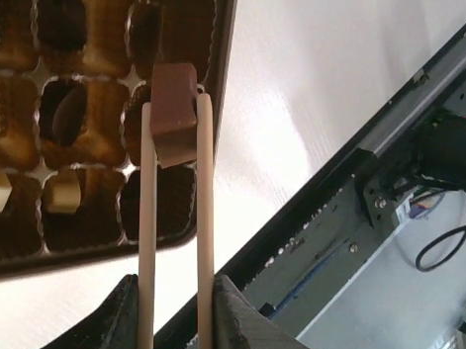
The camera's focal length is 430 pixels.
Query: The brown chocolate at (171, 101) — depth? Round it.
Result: 0.14m.
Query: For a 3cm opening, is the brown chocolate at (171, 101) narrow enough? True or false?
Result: True.
